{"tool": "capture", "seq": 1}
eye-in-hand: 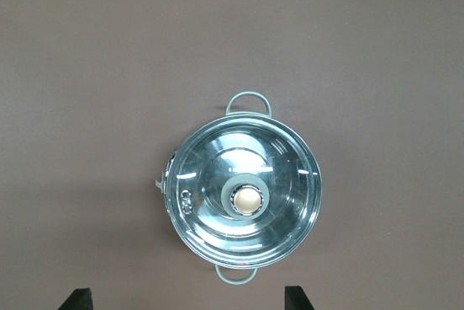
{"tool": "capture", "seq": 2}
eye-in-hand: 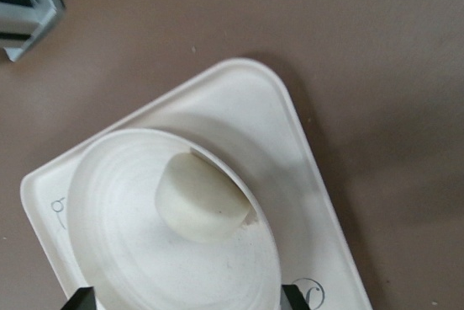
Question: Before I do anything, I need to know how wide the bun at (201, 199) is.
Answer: 0.062m

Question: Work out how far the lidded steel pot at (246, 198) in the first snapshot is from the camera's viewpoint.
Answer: 0.455m

